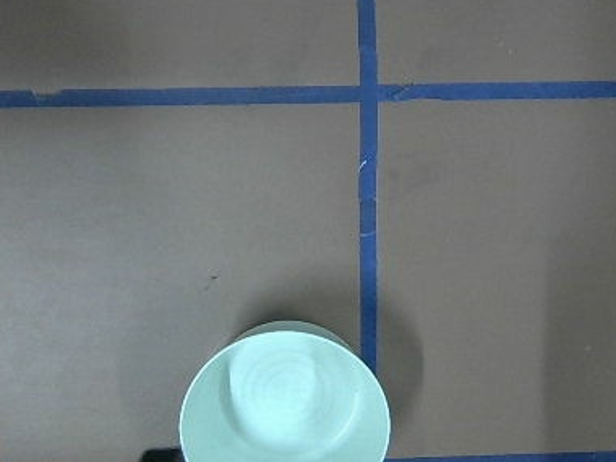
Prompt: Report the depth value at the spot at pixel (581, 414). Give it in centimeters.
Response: 47.7 cm

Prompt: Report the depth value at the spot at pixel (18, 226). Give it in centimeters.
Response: 45.3 cm

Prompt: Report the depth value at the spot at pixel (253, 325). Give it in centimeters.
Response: 46.7 cm

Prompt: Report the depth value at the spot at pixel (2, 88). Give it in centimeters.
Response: 43.2 cm

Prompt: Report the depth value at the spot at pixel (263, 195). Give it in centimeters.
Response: 44.5 cm

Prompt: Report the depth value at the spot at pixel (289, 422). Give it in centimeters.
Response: 48.1 cm

